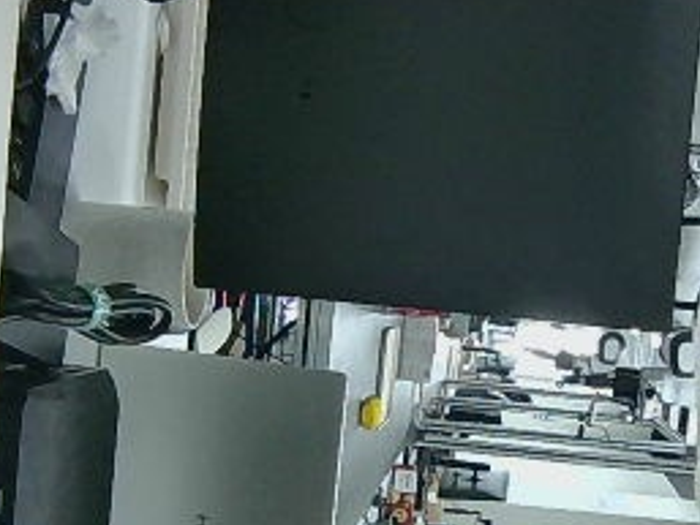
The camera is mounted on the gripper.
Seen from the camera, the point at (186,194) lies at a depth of 110.1 cm.
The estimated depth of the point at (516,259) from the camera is 76.7 cm.
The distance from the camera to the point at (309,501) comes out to 90.0 cm.
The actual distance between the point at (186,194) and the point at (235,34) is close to 30.3 cm.
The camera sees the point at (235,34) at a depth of 81.8 cm.
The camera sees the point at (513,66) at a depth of 76.7 cm.
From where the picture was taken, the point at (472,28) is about 77.4 cm away.
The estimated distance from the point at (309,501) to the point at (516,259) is 25.4 cm.
